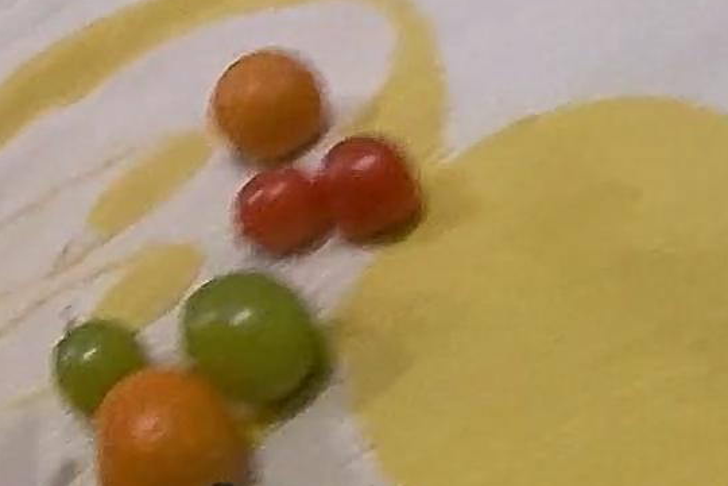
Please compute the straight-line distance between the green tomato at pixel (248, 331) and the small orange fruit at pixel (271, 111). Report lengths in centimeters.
10.3
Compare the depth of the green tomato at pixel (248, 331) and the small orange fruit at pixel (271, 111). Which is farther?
small orange fruit
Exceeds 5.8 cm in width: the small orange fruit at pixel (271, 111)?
nope
